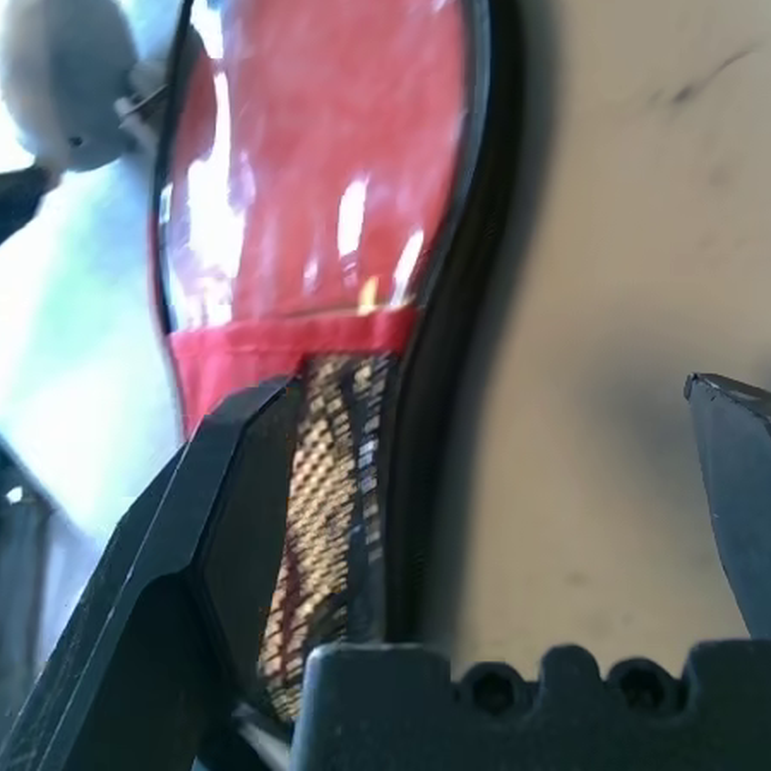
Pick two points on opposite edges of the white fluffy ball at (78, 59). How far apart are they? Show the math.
Actual size ≈ 6.7 cm
Endpoints: (1, 95), (131, 36)
Size in the image = sqrt((131 - 1)^2 + (95 - 36)^2) = 143 px
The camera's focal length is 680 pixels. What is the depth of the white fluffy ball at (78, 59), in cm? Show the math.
Depth = focal length * actual size / size in the image = 680 * 6.7 / 143 = 31.9 cm
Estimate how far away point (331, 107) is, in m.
0.22
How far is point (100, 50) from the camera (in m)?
0.32
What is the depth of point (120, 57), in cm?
32.8
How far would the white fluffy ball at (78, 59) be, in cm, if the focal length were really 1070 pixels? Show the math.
Depth = focal length * actual size / size in the image = 1070 * 6.7 / 143 = 50.1 cm
